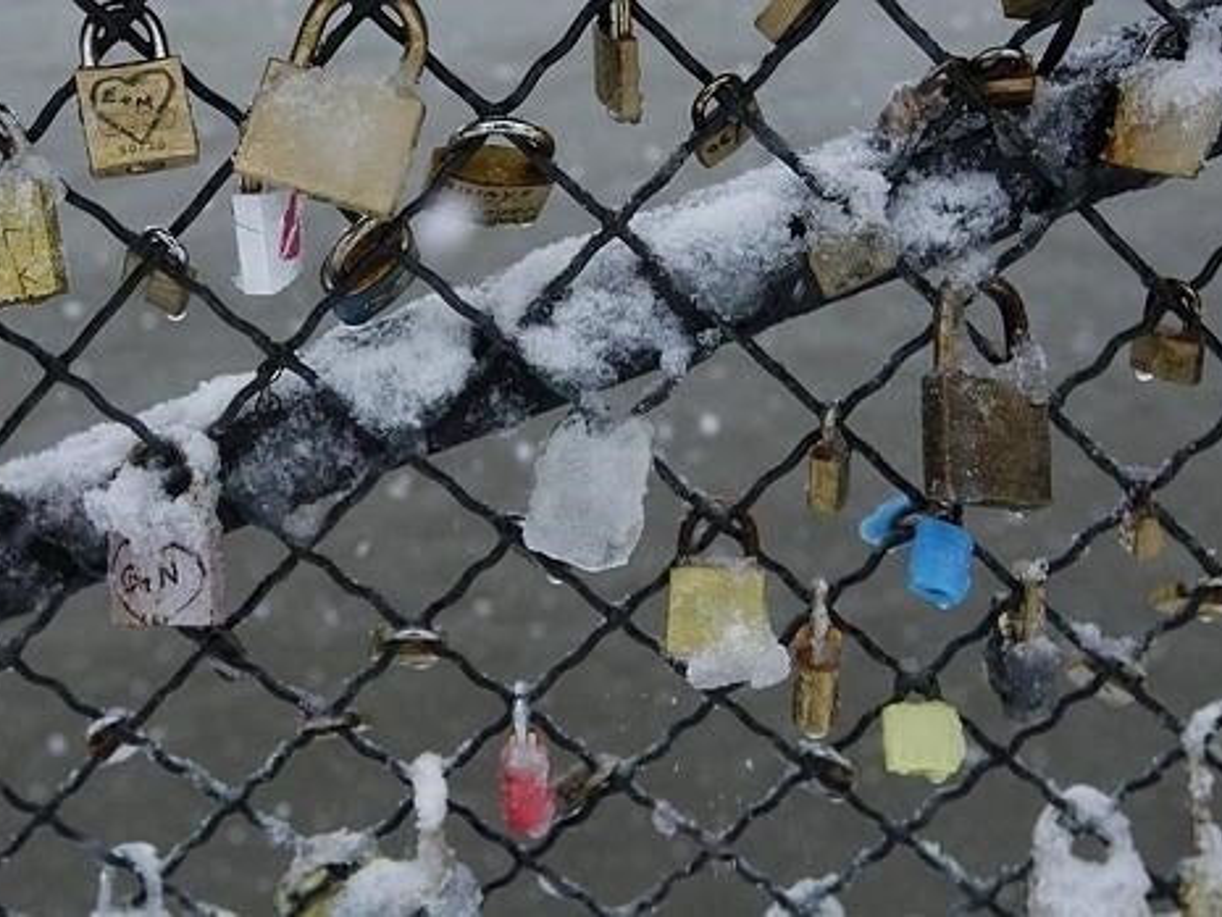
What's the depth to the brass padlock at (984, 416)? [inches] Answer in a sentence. The camera is separated from the brass padlock at (984, 416) by 33.2 inches.
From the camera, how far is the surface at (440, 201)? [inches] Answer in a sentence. The distance from the camera to the surface at (440, 201) is 31.6 inches.
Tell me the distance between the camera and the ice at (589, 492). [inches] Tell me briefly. The ice at (589, 492) is at a depth of 33.5 inches.
